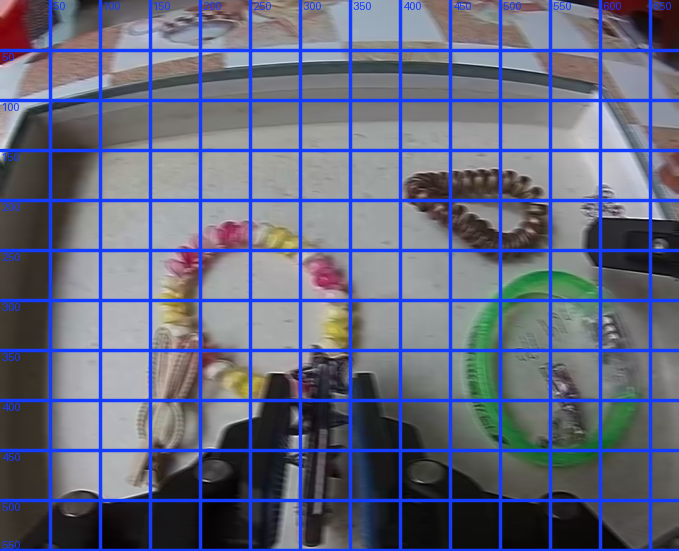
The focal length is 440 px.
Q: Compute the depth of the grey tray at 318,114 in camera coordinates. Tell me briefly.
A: 19.4 cm, roughly.
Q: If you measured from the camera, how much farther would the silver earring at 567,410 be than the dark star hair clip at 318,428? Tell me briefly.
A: 2.7 cm more distance.
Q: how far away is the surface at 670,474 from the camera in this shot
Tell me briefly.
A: Close to 14.1 cm.
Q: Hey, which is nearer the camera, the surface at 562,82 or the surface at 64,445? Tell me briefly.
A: The surface at 64,445 is nearer.
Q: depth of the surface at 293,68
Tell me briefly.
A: 17.2 cm, roughly.
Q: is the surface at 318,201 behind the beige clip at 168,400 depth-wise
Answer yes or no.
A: Yes.
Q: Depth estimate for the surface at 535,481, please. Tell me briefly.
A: Close to 13.8 cm.
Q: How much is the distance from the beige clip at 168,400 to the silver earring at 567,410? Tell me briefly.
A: 14.2 cm or so.
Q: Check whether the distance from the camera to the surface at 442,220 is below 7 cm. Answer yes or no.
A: No.
